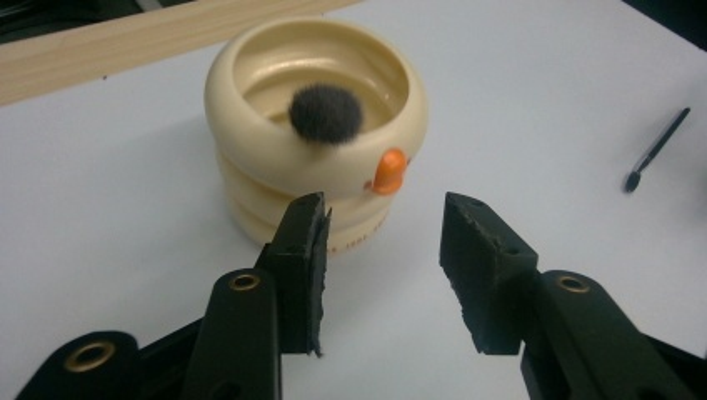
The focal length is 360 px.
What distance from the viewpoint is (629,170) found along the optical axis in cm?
31.0

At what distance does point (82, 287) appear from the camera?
19.0cm

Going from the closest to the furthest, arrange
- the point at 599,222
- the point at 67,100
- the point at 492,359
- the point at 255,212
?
the point at 255,212 < the point at 492,359 < the point at 67,100 < the point at 599,222

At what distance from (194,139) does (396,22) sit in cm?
23.8

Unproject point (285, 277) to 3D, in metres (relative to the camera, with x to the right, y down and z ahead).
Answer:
(-0.013, 0.015, 0.071)

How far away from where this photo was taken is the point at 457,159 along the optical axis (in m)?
0.283

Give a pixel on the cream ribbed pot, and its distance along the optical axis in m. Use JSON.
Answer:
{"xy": [250, 150], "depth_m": 0.141}

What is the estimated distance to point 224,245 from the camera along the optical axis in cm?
21.4

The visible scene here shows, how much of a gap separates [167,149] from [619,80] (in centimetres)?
43.8

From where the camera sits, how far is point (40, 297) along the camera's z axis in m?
0.184

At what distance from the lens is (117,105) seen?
25.4 cm

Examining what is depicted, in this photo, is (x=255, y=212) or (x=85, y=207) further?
(x=85, y=207)

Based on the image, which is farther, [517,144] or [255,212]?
[517,144]

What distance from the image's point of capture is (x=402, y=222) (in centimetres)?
24.4

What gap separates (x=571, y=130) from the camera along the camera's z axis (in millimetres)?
325

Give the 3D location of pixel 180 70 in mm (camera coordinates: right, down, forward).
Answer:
(-135, -101, 282)

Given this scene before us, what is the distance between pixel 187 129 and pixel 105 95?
0.214 feet

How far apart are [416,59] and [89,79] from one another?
28.0cm
